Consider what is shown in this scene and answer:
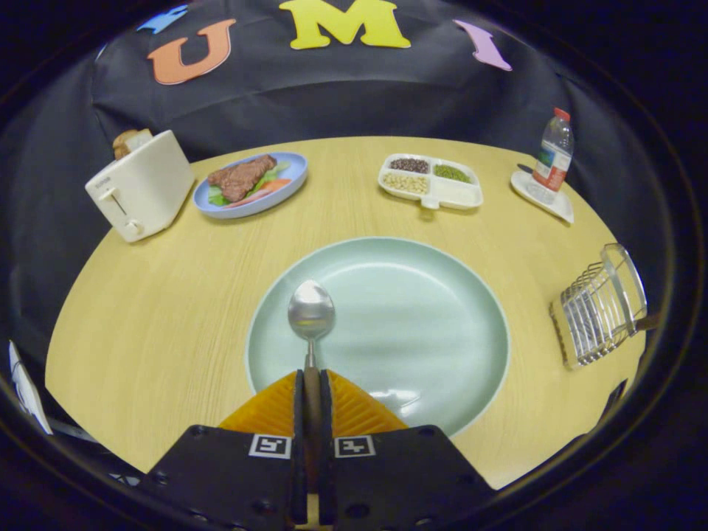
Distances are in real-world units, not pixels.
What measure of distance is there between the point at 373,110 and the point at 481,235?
580mm

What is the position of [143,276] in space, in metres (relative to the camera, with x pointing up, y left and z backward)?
(-0.016, 0.283, -0.227)

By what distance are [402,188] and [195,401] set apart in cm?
37.0

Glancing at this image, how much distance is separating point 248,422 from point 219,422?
0.105m

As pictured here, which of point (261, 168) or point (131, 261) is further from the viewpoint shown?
point (261, 168)

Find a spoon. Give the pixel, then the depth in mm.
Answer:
[311,313], 180 mm

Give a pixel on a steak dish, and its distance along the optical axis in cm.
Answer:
(251, 184), 33.2 cm

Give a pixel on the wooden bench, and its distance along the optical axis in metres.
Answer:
(160, 317), 0.188 metres

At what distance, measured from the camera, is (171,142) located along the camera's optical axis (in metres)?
0.281

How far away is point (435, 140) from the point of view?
20.24 inches

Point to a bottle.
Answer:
(554, 151)

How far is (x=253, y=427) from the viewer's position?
0.223 ft

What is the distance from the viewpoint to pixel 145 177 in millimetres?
216

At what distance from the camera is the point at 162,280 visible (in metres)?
0.224

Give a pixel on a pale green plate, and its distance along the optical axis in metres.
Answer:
[432,324], 0.183 metres

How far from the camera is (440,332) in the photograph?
0.178 meters

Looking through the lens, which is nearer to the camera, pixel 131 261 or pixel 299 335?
pixel 299 335

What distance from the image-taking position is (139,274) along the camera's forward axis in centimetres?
23.0

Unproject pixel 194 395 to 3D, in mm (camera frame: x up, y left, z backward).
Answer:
(-129, 131, -137)

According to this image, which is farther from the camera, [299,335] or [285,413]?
[299,335]

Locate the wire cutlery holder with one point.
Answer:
(602,306)

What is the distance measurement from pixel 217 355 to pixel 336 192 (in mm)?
283

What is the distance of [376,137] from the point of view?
520mm
